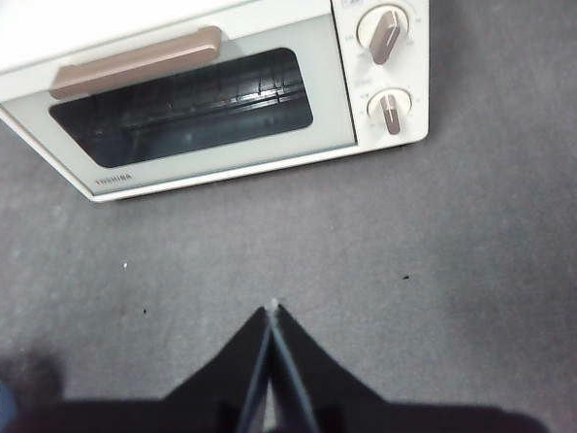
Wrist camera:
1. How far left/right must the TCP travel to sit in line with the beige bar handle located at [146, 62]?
left by 8.8 centimeters
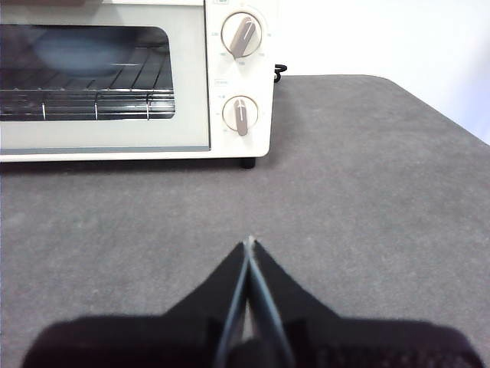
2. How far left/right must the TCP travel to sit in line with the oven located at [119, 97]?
left by 12.6 centimeters
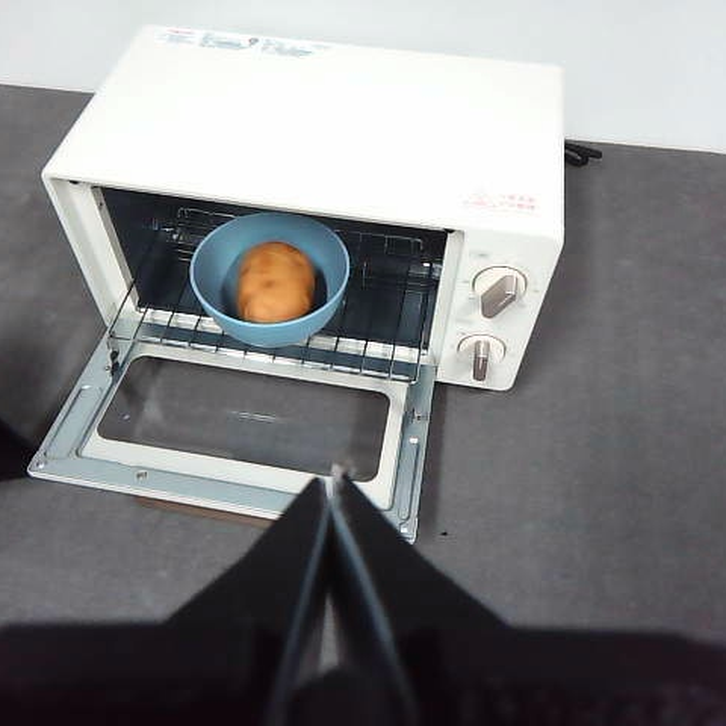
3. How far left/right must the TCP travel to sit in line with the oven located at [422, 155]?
right by 6.3 centimeters
